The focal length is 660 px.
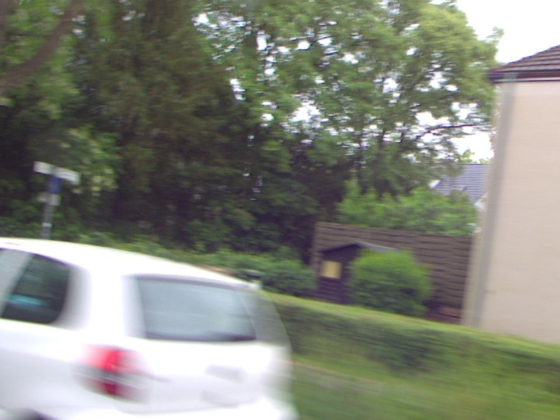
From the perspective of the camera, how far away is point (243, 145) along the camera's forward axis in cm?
2240

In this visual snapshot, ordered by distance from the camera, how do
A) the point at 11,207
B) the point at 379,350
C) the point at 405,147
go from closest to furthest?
the point at 379,350, the point at 11,207, the point at 405,147

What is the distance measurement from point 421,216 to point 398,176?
7167mm

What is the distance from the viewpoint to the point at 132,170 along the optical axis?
19875 millimetres

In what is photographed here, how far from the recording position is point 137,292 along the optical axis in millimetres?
3892

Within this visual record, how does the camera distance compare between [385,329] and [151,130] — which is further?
[151,130]

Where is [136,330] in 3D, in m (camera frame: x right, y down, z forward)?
(-0.75, 0.62, 3.59)

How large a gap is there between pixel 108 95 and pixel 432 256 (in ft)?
32.2

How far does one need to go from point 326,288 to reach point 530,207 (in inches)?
228

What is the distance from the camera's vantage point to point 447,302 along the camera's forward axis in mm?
17354

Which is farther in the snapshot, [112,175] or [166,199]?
[166,199]

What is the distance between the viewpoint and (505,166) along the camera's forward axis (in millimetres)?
14483

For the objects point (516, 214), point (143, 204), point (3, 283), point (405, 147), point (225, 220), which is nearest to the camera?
point (3, 283)

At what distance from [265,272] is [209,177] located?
415 centimetres

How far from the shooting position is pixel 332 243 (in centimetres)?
2020

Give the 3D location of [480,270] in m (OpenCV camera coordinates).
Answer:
(4.56, 1.32, 14.55)

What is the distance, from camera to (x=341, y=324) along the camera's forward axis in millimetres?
10474

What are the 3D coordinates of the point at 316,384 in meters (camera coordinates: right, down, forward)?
(0.34, 1.59, 6.19)

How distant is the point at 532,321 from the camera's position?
44.4 ft

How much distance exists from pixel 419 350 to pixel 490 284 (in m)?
5.63

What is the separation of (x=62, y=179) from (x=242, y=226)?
36.6ft

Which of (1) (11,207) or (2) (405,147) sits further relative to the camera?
(2) (405,147)

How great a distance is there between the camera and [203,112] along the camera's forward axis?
2188 centimetres
